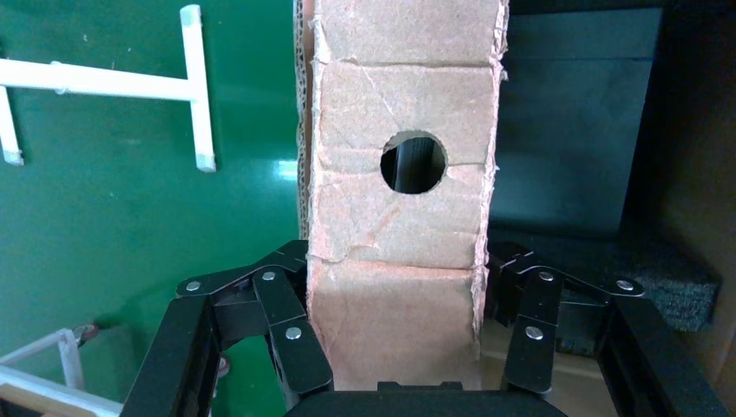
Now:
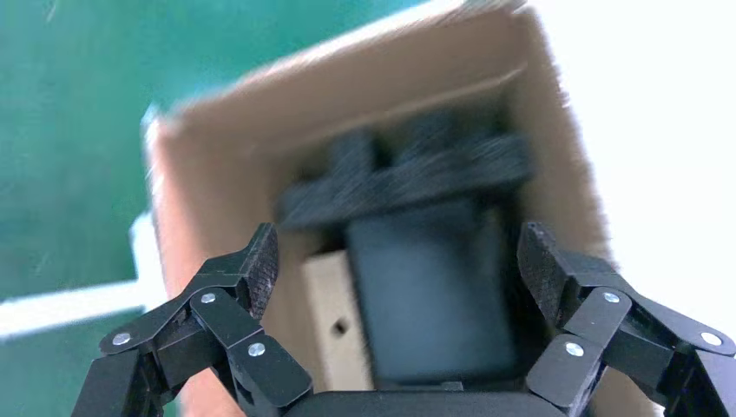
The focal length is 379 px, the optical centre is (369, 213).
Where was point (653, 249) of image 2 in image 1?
out of view
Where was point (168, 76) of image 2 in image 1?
out of view
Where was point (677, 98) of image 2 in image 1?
out of view
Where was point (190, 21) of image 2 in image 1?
out of view
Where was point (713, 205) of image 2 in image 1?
out of view
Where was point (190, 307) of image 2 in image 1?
on the gripper
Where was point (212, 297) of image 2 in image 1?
on the gripper
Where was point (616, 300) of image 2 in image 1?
on the gripper
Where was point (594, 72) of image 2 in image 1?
out of view
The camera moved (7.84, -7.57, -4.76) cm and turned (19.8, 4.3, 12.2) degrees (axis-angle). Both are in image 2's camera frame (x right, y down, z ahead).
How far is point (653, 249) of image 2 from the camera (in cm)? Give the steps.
Match in image 1: out of view, so can't triangulate
Depth ≈ 36.5 cm
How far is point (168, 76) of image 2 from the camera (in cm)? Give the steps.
Match in image 1: out of view, so can't triangulate
Depth ≈ 48.3 cm
